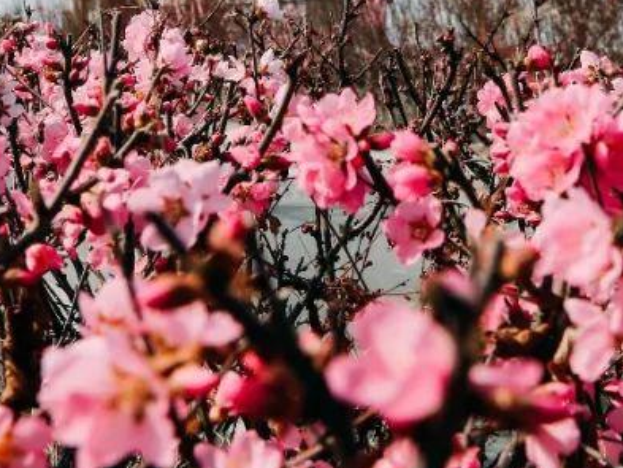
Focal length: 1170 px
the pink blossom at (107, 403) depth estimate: 199 mm.
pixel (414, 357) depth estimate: 193 mm.
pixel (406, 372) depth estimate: 193 mm.
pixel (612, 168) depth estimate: 221 mm.
